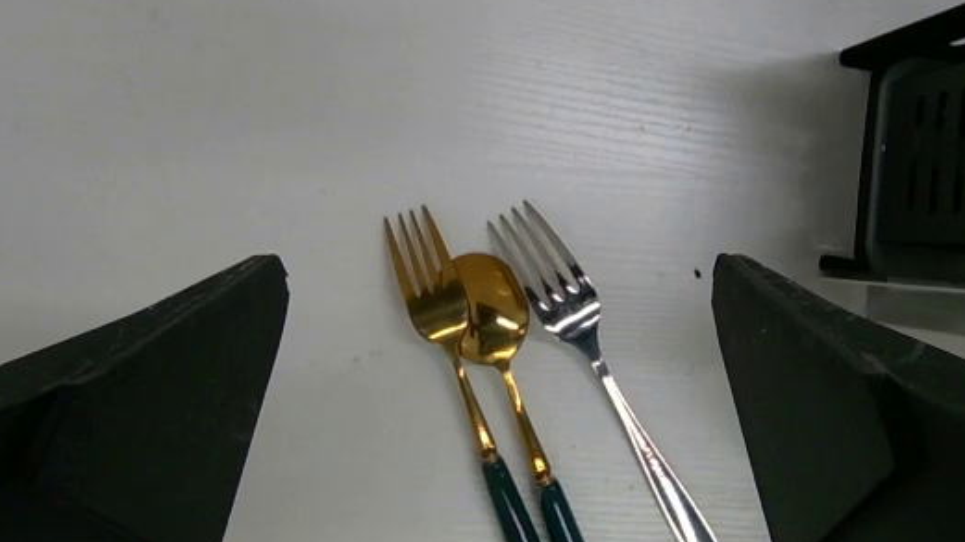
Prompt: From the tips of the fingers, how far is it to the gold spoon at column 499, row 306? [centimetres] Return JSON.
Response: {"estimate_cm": 15.6}

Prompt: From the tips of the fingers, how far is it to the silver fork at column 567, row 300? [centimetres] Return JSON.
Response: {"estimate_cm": 16.5}

